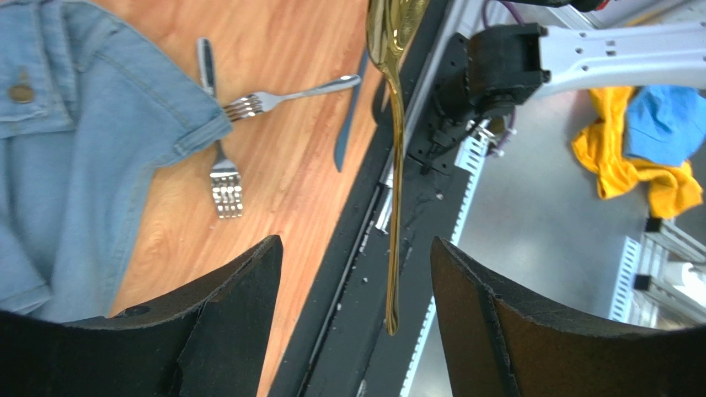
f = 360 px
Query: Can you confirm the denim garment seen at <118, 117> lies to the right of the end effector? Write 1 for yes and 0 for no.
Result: 0
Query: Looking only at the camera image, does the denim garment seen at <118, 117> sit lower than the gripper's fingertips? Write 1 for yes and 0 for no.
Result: 0
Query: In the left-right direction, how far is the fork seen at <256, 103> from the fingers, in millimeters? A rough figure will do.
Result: 113 millimeters to the left
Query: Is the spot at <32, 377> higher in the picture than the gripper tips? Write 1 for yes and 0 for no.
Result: 0
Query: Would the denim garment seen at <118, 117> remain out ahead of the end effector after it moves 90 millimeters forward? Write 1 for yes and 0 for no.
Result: 1
